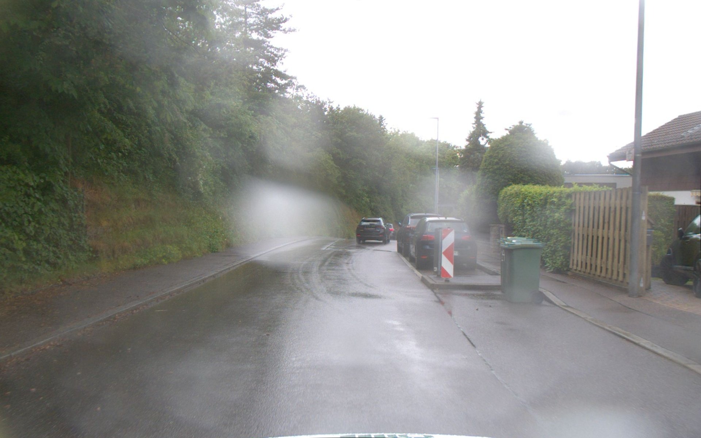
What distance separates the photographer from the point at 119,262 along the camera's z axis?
533 inches

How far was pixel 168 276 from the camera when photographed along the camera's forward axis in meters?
12.9

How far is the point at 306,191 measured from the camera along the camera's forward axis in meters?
50.7

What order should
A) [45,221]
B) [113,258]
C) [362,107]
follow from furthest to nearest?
[362,107] → [113,258] → [45,221]

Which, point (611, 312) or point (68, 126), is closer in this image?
point (611, 312)

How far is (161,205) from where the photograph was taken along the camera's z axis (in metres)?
17.4

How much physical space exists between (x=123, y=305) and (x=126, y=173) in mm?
8114

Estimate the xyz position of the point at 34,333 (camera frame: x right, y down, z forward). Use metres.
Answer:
(-3.80, 1.32, 6.95)

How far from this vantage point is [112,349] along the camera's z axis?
1495cm

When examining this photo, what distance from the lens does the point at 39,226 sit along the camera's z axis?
34.7 ft

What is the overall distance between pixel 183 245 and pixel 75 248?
5184 millimetres

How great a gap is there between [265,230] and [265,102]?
13.5 meters

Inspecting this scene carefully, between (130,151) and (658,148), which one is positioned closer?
(130,151)

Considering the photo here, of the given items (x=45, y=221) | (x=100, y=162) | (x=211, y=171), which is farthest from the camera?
(x=211, y=171)

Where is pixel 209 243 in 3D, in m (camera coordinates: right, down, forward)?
(-4.84, 0.87, 19.37)

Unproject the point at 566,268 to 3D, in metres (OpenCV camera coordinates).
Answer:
(5.05, 1.21, 14.14)

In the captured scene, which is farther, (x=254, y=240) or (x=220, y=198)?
(x=254, y=240)

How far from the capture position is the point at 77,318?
786 cm

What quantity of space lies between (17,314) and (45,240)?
3103mm

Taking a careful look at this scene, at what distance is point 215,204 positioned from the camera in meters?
23.2

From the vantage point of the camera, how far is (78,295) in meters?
9.88

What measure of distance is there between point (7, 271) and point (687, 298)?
11.7 metres

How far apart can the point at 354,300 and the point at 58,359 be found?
5314 millimetres
